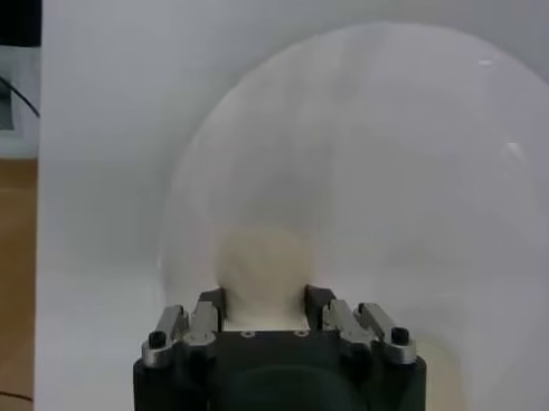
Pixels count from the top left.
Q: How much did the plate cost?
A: The photo can't show what the plate cost.
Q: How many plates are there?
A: One plate
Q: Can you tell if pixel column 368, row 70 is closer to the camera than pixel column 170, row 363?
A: no
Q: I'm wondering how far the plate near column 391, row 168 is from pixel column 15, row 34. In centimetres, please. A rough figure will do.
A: 81 centimeters
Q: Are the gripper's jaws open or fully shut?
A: Open
